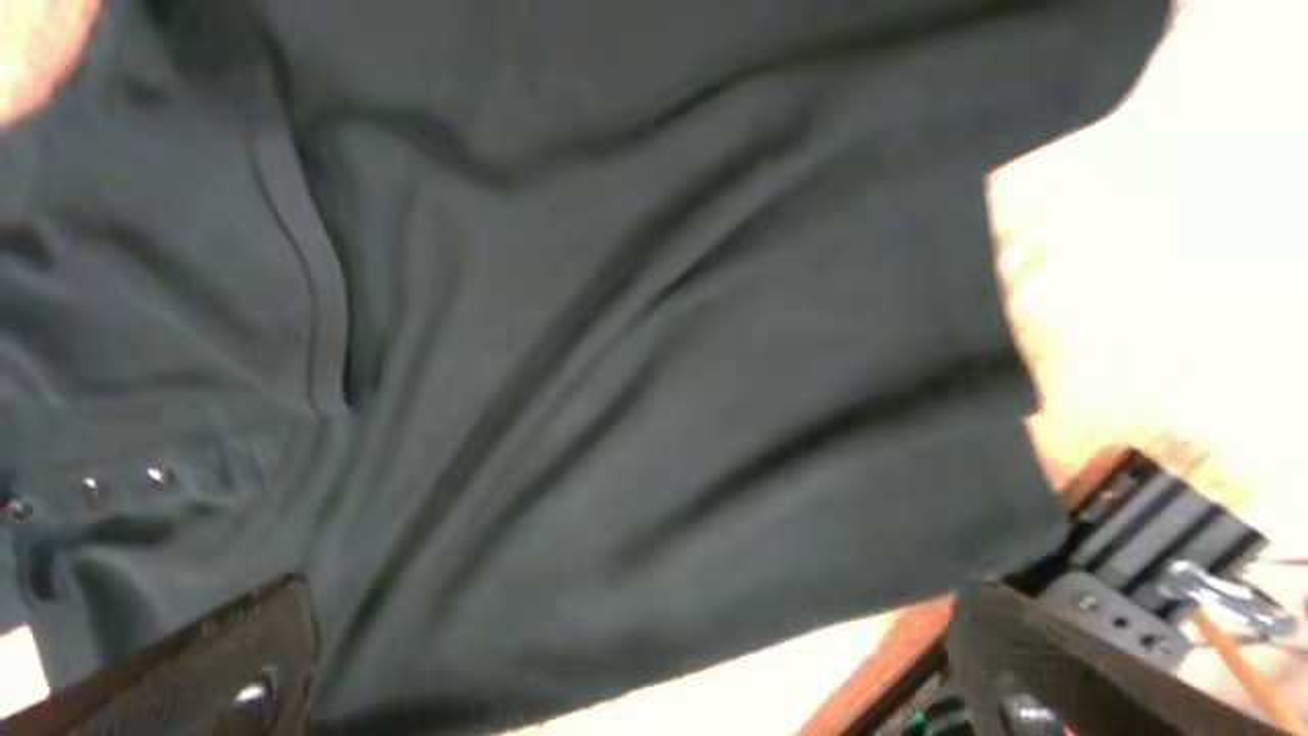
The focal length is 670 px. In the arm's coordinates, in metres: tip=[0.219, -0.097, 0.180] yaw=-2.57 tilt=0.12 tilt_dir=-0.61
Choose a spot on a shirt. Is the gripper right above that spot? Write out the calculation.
Shirt: pixel (612, 307)
Going straight down, the gripper lands at: (670, 307)
Error right in the image: about -0.024 m
Error up in the image: about -0.001 m
Image right, in the arm's axes = (cos(yaw), sin(yaw)) = (cos(-2.57), sin(-2.57)) = (-0.841, -0.541)
Image up, in the arm's axes = (-sin(yaw), cos(yaw)) = (0.541, -0.841)
Move = error right * image right + error up * image up = -0.024 * (-0.841, -0.541) + (-0.001) * (0.541, -0.841) = (0.020, 0.014) m
Goal = tip + move = (0.219, -0.097) + (0.020, 0.014) = (0.239, -0.083) m
Distance to move = sqrt(0.020^2 + 0.014^2) = 0.024 m
Lined up (within 0.02 m)? 0.024 >= 0.02, so no
